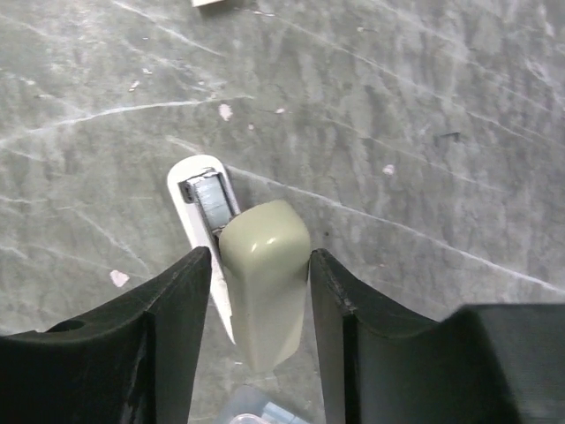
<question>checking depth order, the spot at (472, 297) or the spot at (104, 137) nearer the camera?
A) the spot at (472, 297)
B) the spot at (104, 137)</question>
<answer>B</answer>
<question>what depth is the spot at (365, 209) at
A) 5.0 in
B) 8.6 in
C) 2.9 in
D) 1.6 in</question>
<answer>B</answer>
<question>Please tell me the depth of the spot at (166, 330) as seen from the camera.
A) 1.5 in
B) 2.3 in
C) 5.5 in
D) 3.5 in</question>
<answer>D</answer>
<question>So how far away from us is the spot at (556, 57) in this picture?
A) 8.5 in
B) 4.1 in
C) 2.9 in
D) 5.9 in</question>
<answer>A</answer>
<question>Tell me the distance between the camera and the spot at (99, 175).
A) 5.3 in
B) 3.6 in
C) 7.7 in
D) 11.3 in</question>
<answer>C</answer>
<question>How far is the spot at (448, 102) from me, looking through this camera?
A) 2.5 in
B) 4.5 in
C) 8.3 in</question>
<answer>C</answer>
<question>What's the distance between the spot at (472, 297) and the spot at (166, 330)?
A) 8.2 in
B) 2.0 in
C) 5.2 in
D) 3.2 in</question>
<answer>A</answer>
